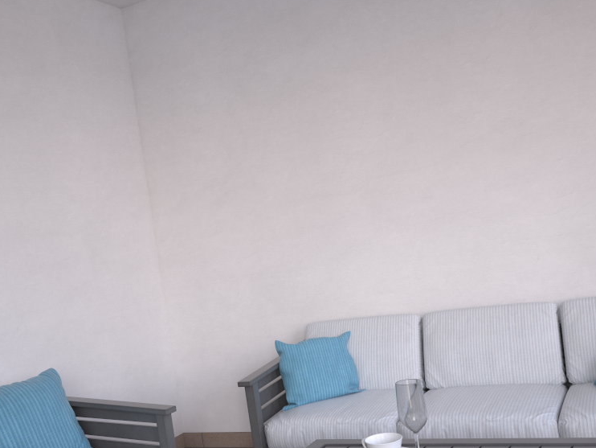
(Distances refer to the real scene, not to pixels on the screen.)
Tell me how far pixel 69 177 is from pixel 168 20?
48.7 inches

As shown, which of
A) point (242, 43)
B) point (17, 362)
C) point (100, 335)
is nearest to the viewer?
point (17, 362)

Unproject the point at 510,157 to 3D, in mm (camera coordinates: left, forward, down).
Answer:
(-1079, 3670, -338)

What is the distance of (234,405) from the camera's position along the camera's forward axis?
175 inches

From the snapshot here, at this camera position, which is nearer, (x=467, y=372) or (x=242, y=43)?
(x=467, y=372)

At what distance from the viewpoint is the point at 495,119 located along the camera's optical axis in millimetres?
3692

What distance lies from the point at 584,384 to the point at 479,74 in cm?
161

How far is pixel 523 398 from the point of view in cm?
310

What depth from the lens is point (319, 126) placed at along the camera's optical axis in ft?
13.5

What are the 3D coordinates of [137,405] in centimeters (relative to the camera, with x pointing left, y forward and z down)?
(71, 314, 81)

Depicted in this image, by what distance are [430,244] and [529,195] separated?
56 centimetres

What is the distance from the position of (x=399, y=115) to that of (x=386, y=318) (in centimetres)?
110

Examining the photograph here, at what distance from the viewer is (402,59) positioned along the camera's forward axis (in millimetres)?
3883

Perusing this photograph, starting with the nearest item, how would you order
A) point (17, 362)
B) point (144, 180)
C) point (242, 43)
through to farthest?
point (17, 362), point (242, 43), point (144, 180)

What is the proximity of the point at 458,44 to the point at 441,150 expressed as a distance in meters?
0.55

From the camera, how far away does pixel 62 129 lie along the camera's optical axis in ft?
13.1

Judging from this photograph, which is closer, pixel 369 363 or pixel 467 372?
pixel 467 372

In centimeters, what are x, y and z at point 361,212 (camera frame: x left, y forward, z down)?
(-35, 402, -6)

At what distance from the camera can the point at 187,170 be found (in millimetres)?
4503

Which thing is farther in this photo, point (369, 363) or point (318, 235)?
point (318, 235)

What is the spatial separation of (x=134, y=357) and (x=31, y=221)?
1.08 metres

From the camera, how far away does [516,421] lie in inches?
115

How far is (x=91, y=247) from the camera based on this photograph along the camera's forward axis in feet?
13.4
